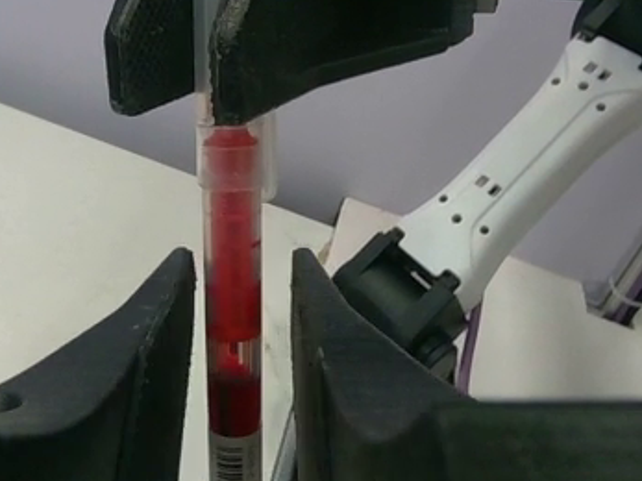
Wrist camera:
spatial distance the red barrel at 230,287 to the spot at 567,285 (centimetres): 72.1
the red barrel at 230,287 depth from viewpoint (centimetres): 11.7
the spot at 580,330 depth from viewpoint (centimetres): 73.0
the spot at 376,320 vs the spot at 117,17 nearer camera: spot at 117,17
